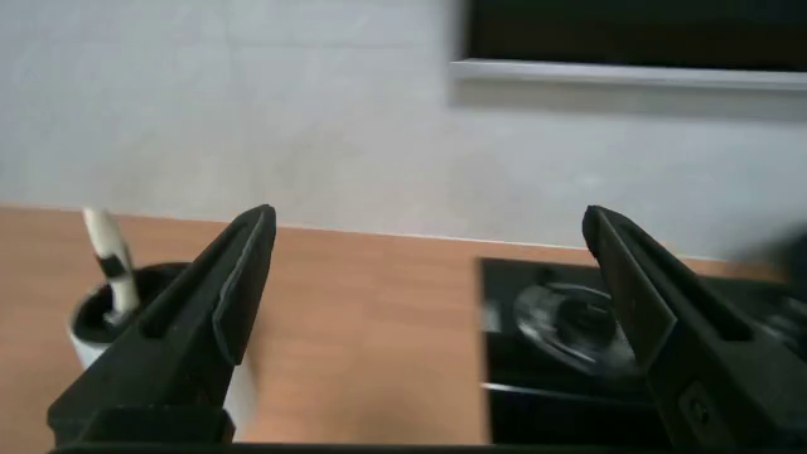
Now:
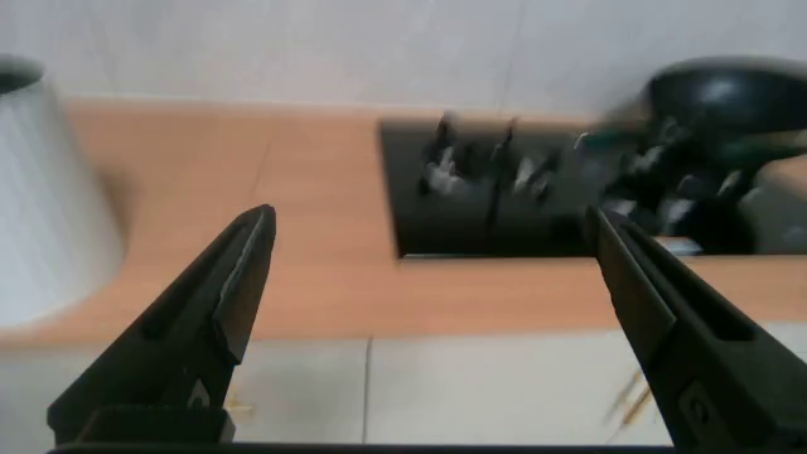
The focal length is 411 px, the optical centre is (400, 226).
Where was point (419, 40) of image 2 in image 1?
[524, 184]
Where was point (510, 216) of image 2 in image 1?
[609, 398]
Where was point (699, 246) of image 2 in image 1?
out of view
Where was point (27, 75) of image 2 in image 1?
hidden
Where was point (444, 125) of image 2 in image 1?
[547, 271]
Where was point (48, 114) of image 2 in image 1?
hidden
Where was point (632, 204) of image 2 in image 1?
hidden
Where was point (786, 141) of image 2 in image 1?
out of view
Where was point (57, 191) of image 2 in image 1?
hidden
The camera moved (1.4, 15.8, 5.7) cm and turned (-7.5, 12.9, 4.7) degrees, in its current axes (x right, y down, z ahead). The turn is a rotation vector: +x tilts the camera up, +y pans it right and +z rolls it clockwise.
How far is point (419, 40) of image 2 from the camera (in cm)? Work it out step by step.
In image 1: (524, 184)
Lens distortion: small
Without the rotation = (524, 184) rotated by (7.5, -12.9, -4.7) degrees = (424, 125)
Disparity in y = 125 − 40 = 85 px
Pixels from centre = 125 − 226 = -101 px
Depth = (focal length × move down − pixels from centre × move ahead) / disparity = (411 × 15.8 − (-101) × 5.7) / 85 = (6493.8 − (-575.7)) / 85 = 7069.5 / 85 = 83.2 cm
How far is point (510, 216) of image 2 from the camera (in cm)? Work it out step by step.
In image 1: (609, 398)
Lens distortion: small
Without the rotation = (609, 398) rotated by (7.5, -12.9, -4.7) degrees = (507, 315)
Disparity in y = 315 − 216 = 99 px
Pixels from centre = 315 − 226 = 89 px
Depth = (focal length × move down − pixels from centre × move ahead) / disparity = (411 × 15.8 − 89 × 5.7) / 99 = (6493.8 − 507.3) / 99 = 5986.5 / 99 = 60.5 cm
